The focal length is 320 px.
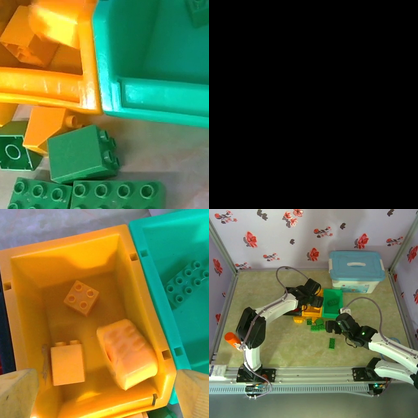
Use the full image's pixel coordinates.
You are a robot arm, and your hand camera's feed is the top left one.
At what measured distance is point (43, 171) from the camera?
0.263 metres

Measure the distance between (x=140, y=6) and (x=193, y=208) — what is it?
0.152m

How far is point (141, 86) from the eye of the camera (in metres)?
0.208

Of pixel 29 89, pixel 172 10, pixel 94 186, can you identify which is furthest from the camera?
pixel 172 10

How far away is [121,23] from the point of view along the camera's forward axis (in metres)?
0.215

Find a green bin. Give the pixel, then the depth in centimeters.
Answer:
[188,98], 19.7 centimeters

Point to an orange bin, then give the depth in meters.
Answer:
[29, 82], 0.250 meters

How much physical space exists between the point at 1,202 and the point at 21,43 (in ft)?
0.427

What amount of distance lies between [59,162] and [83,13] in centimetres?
10.0

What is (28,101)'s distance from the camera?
255 millimetres

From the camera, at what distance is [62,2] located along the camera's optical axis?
23.2cm

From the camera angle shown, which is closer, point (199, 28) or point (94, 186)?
point (94, 186)

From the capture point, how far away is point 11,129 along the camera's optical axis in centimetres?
25.7

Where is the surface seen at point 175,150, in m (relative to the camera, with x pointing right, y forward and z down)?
(0.053, 0.229, 0.034)

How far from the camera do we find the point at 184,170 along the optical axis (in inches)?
8.66

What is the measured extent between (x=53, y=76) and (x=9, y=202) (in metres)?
0.109

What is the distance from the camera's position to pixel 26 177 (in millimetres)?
266

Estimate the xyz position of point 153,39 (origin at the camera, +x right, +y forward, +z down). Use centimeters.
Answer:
(4.2, 27.3, -5.5)
